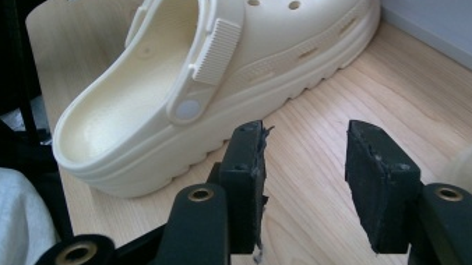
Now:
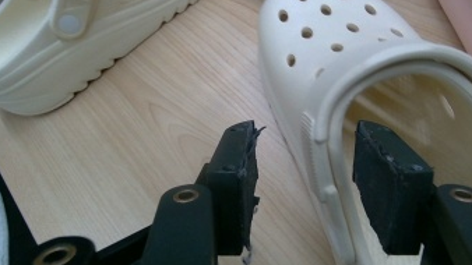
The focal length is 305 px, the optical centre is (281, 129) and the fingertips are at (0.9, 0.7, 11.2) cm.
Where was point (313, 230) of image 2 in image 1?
out of view
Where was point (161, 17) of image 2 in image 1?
[287, 94]
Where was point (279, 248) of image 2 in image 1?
out of view
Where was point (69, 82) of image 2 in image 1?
[170, 168]
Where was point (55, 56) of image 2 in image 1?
[163, 142]
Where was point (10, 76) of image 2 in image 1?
[114, 163]
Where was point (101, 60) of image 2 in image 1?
[209, 143]
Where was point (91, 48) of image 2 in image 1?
[203, 131]
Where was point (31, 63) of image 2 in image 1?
[136, 151]
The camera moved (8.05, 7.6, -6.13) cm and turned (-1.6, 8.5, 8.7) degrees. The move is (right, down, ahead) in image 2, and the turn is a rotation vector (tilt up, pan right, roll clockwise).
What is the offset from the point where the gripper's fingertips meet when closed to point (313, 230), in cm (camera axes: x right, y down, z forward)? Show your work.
Same point in image 1: out of view, so can't triangulate
Depth ≈ 19.0 cm
Right of the camera = (x - centre x) * depth / focal length = (313 - 281) * 19.0 / 305 = 2.0 cm
Down from the camera = (y - centre y) * depth / focal length = (230 - 129) * 19.0 / 305 = 6.3 cm
From the fingertips = (right, down, depth) - fingertips = (2.0, 6.3, 19.0) - (0.9, 0.7, 11.2) = (1.1, 5.6, 7.8) cm
If I closed now, would that point be between the fingertips? no
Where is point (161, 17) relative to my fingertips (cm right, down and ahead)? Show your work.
Same point in image 1: (287, 94)
Lens distortion: small
Corrected for the turn = (287, 94) rotated by (1.6, -8.5, -8.7) degrees = (236, 88)
Shift in x = 236 - 161 = 75 px
Pixels from centre = 236 - 281 = -45 px
Depth = (focal length * move right - pixels from centre * move ahead) / shift = (305 * 8.05 - (-45) * (-6.13)) / 75 = (2455.25 - 275.85) / 75 = 2179.4 / 75 = 29.1 cm
Right of the camera ≈ -11.6 cm
Down from the camera ≈ -10.8 cm
From the fingertips = (right, down, depth) - fingertips = (-11.6, -10.8, 29.1) - (0.9, 0.7, 11.2) = (-12.5, -11.5, 17.9) cm
If I closed now, would that point be between the fingertips? no
